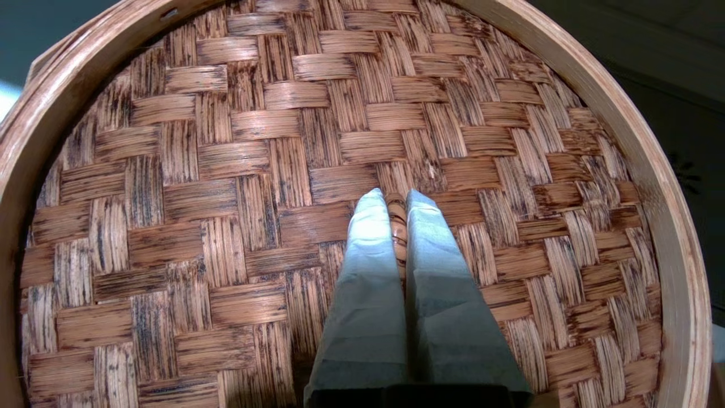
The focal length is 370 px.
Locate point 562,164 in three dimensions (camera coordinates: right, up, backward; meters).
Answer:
(0.090, 0.019, -0.164)

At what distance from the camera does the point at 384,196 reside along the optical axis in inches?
5.81

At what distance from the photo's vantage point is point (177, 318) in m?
0.126

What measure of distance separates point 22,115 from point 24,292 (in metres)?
0.061

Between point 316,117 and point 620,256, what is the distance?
0.143m

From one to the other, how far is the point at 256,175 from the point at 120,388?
0.085 meters

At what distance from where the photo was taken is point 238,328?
12.8 cm

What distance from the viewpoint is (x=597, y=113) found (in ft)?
0.567

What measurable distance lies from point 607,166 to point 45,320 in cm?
23.1

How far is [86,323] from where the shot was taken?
12.3 cm

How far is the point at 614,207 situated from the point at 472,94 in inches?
3.18

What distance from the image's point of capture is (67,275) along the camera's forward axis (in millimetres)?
127

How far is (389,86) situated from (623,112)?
0.108 meters

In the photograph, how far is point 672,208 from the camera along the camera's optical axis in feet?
0.501

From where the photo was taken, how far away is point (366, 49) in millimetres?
168

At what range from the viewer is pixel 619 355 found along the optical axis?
0.143 meters

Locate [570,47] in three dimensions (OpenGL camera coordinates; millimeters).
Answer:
(97, 74, -169)

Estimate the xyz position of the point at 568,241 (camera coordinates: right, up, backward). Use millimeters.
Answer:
(86, -15, -153)
